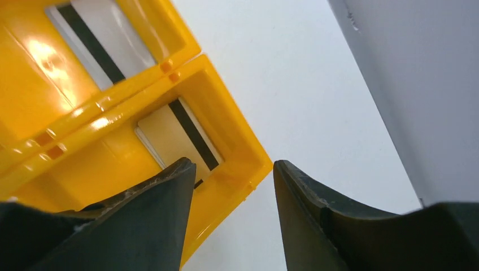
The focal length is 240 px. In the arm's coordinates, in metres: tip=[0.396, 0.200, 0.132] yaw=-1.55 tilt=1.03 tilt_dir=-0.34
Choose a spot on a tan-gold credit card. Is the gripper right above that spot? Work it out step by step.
Tan-gold credit card: pixel (170, 132)
Spot straight below the gripper: (173, 157)
Gap right in the picture ~ -0.005 m
Gap up in the picture ~ 0.026 m
Picture right, in the arm's axes = (cos(yaw), sin(yaw)) = (cos(-1.55), sin(-1.55)) = (0.021, -1.000)
Picture up, in the arm's axes = (-sin(yaw), cos(yaw)) = (1.000, 0.021)
Move = gap right * picture right + gap up * picture up = -0.005 * (0.021, -1.000) + 0.026 * (1.000, 0.021) = (0.026, 0.006) m
Goal = tip + move = (0.396, 0.200) + (0.026, 0.006) = (0.422, 0.206) m
Length of the move = sqrt(0.026**2 + 0.006**2) = 0.027 m
Lined up (within 0.02 m)? 0.027 >= 0.02, so no
